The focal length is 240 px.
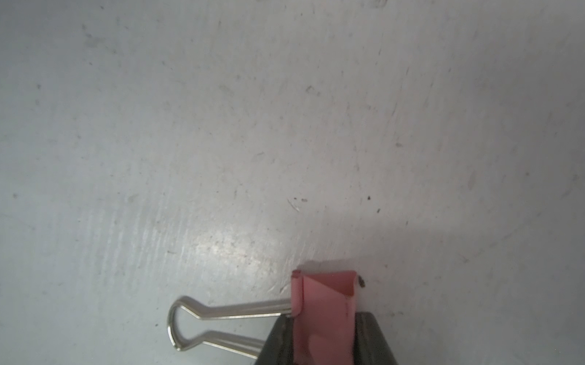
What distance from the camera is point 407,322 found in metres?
0.09

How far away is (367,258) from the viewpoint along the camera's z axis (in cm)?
9.3

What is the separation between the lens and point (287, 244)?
9.6 cm

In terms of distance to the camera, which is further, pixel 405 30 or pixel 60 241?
pixel 60 241

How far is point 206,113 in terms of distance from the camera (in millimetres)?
96

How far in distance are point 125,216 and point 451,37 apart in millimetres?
139

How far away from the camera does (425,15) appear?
3.27 inches

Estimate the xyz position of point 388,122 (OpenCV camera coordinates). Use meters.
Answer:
(0.035, -0.020, 0.088)

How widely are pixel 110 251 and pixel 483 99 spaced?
6.09 inches

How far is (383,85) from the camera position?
0.09m

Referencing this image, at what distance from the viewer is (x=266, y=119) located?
93mm

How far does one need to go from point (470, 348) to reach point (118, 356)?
14.5 cm

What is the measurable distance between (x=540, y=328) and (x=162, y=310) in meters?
0.15

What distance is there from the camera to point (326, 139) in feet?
0.30

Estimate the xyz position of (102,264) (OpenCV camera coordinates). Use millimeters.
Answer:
(-80, 32, 107)

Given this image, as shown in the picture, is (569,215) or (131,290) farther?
(131,290)

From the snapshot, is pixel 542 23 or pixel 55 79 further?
pixel 55 79

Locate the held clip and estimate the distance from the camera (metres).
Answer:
(324, 295), 0.081 metres
